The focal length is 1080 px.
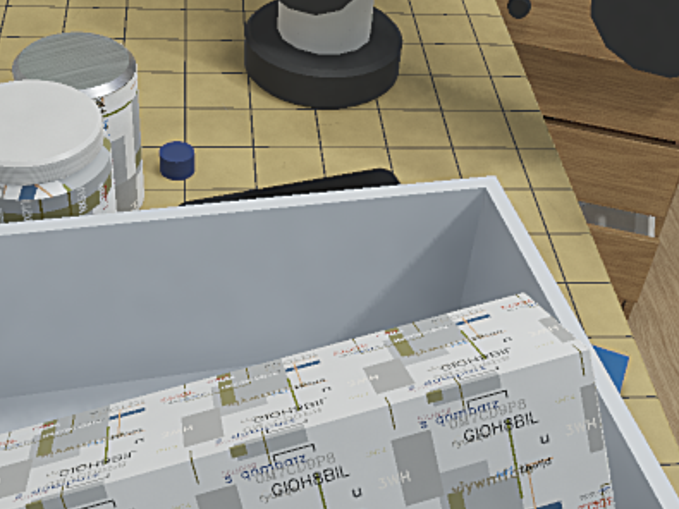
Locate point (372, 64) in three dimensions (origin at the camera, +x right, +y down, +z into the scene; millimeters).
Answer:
(25, -145, 826)

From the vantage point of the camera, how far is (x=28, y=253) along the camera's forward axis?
53.4 centimetres

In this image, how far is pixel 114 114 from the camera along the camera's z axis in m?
0.656

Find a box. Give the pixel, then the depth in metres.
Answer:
(289, 490), 0.369 metres

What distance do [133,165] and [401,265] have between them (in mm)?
201

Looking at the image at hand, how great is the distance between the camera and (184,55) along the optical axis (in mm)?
879

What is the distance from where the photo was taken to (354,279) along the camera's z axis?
60.3cm

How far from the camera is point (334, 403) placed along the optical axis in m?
0.378

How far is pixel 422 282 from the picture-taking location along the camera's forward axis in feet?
2.028

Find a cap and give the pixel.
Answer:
(177, 160)

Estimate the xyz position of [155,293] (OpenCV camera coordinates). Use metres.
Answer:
(-0.098, 0.021, 0.572)

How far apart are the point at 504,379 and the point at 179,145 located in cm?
44.0

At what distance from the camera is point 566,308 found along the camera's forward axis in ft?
1.686

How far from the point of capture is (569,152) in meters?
1.470
